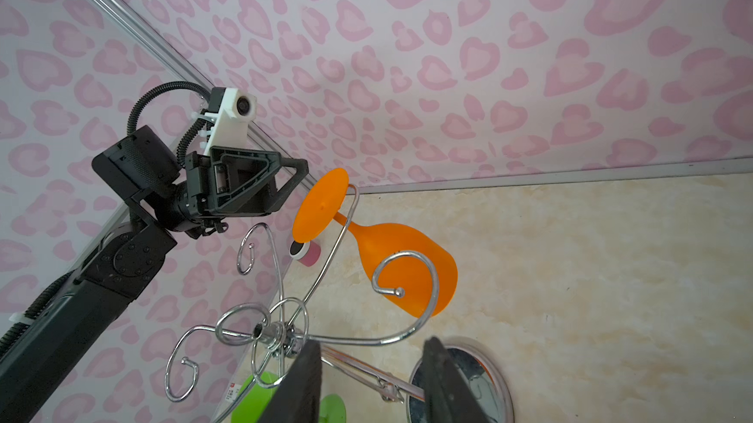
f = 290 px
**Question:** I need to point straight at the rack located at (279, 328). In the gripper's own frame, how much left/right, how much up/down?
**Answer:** Left 6.2cm, down 9.0cm.

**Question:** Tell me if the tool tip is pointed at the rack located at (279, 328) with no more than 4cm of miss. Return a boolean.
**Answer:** False

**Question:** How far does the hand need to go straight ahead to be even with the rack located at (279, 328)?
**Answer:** 8.3cm.

